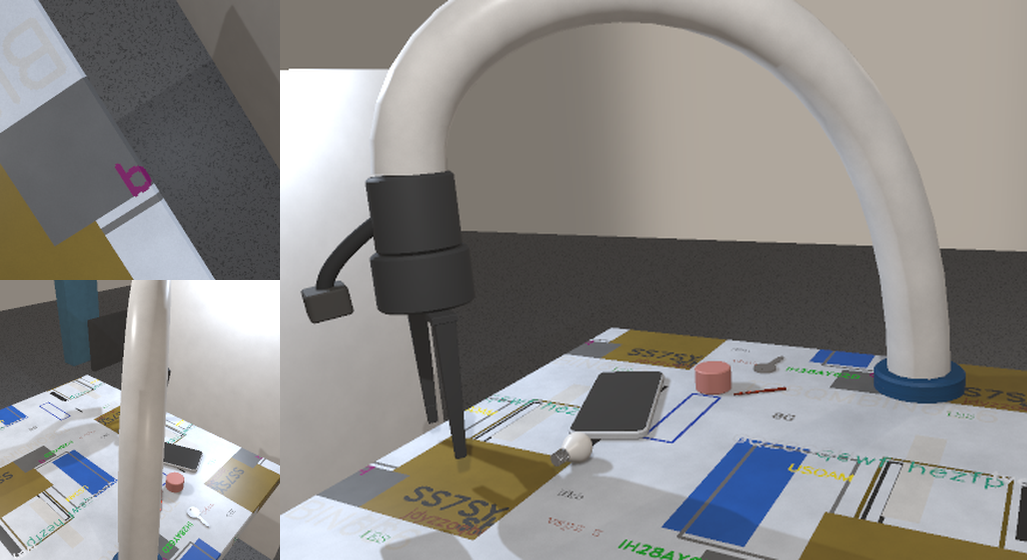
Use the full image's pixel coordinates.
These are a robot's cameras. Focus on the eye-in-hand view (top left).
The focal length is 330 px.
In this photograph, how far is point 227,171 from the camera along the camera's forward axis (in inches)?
37.07

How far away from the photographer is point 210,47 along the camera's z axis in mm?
932

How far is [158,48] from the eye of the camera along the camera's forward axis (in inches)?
37.46

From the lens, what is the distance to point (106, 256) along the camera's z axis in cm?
14.2

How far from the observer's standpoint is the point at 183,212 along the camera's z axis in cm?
92.5

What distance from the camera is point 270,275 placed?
3.050 feet

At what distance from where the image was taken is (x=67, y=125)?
145 millimetres

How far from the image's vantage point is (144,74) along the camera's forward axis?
37.15 inches
